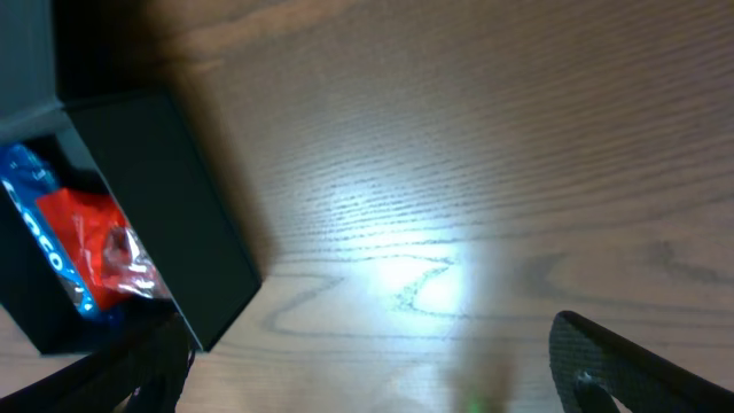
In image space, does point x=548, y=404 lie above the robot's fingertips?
No.
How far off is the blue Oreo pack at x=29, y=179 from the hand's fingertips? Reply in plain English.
From the end effector fingertips to the blue Oreo pack at x=29, y=179 it is 355 mm.
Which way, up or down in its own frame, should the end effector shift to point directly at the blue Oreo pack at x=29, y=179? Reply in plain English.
To aim directly at the blue Oreo pack at x=29, y=179, the end effector must shift, in its own frame, down.
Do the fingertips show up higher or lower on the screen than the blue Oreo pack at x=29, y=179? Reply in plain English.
In the image, the fingertips appear lower than the blue Oreo pack at x=29, y=179.
